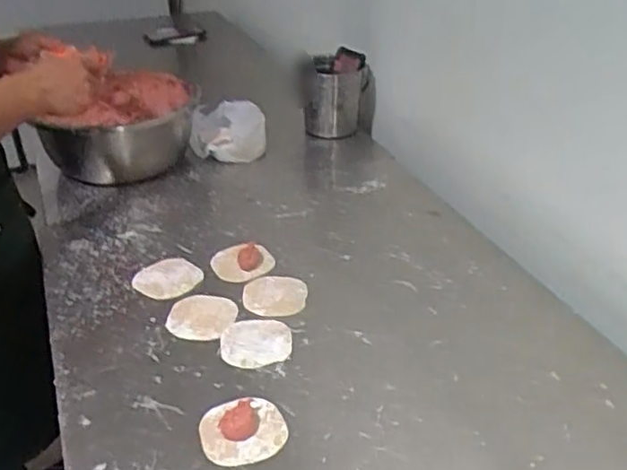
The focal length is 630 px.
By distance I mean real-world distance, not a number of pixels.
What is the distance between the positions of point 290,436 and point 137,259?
392 mm

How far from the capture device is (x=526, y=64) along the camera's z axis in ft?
2.08

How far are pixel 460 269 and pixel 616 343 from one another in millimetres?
216

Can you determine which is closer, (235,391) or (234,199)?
(235,391)

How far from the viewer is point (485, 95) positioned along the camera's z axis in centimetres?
81.4

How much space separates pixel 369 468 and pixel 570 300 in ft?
1.21

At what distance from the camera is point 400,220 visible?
0.98 meters

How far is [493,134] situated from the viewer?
934 mm

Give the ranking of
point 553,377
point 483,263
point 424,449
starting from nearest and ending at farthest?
point 424,449 < point 553,377 < point 483,263

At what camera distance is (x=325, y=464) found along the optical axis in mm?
614

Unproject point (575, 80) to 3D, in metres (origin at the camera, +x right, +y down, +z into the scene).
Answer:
(0.298, -0.176, 0.705)

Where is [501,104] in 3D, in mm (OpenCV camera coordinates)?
(246, -170, 813)

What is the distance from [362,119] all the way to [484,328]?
0.62 metres

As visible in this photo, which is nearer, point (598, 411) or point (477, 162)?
point (598, 411)

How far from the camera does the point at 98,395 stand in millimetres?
699

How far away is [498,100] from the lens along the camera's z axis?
0.80m

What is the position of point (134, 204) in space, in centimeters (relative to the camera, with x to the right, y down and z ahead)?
(-28.9, -5.0, 104.8)

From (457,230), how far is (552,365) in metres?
0.29

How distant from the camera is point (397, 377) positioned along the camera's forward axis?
706 millimetres

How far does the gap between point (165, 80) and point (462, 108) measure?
0.62 meters

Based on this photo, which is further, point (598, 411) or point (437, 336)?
point (437, 336)

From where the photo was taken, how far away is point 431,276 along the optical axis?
85.1 cm

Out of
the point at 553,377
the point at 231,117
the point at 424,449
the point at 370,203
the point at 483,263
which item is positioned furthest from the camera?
the point at 231,117
